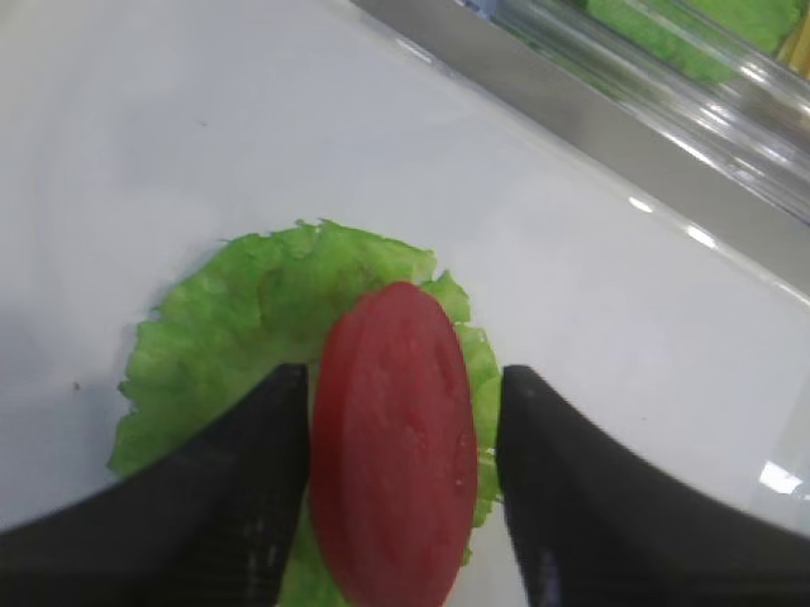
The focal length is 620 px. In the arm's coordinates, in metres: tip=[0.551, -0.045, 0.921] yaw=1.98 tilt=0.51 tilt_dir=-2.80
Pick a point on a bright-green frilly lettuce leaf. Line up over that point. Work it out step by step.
Bright-green frilly lettuce leaf: at (260, 309)
Going straight down, the gripper lands at: (393, 392)
Offset right in the picture ≈ -0.040 m
Offset up in the picture ≈ 0.025 m
Picture right, in the arm's axes = (cos(yaw), sin(yaw)) = (cos(1.98), sin(1.98)) = (-0.398, 0.917)
Picture up, in the arm's axes = (-sin(yaw), cos(yaw)) = (-0.917, -0.398)
Move = offset right × picture right + offset up × picture up = -0.040 × (-0.398, 0.917) + 0.025 × (-0.917, -0.398) = (-0.007, -0.047) m
Target = tip + move = (0.551, -0.045) + (-0.007, -0.047) = (0.544, -0.092) m
Distance to move = √((-0.007)² + (-0.047)²) = 0.048 m
Lined up before moving (within 0.02 m)? 0.048 ≥ 0.02, so no
